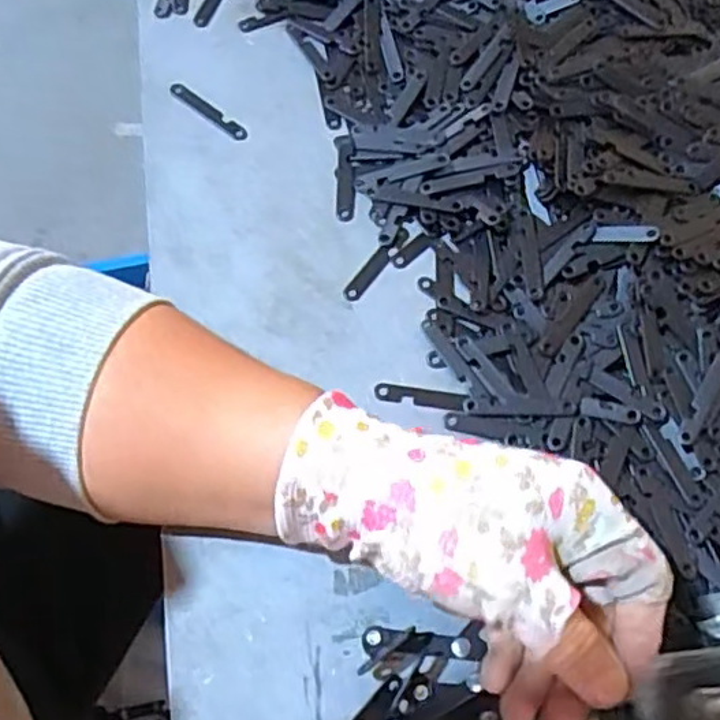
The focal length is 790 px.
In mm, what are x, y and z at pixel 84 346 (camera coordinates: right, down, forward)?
(-104, -5, 299)

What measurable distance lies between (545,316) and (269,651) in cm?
20.2

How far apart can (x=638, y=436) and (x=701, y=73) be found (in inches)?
8.21

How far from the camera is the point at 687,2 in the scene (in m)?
0.459

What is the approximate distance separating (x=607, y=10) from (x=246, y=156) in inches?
8.64

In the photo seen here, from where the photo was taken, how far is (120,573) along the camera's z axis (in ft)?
1.742

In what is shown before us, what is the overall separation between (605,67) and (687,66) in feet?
0.149

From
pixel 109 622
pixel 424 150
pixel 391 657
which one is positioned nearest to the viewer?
pixel 391 657

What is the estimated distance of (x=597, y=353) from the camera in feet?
1.265

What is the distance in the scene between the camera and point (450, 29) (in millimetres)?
453

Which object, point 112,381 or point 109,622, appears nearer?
point 112,381

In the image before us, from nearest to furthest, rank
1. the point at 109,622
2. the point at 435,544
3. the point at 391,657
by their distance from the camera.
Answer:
the point at 435,544 < the point at 391,657 < the point at 109,622

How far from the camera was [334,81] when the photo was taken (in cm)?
45.1

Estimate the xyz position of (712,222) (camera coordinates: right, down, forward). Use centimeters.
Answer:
(17.8, -7.0, 39.9)

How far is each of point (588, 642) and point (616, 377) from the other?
0.495ft

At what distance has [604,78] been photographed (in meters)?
0.430

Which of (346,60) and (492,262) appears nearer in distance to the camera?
(492,262)

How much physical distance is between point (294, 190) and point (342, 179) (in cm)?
2.7

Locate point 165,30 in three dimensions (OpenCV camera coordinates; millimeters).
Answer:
(-112, -190, 456)

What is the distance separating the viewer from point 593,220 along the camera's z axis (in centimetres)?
40.6

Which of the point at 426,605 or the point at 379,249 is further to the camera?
the point at 379,249

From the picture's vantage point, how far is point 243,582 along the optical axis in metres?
0.337

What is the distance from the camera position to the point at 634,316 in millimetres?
388
